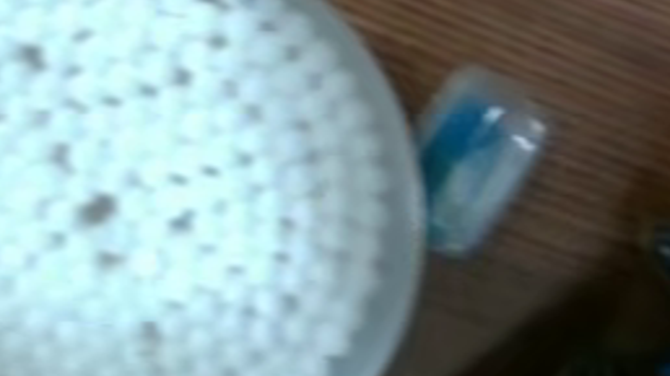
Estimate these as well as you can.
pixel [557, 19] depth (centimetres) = 20
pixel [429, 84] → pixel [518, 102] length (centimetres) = 2
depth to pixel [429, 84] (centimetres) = 19
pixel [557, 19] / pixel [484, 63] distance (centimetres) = 2
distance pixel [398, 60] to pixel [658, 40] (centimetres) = 6
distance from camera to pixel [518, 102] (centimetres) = 20
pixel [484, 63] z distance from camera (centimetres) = 20
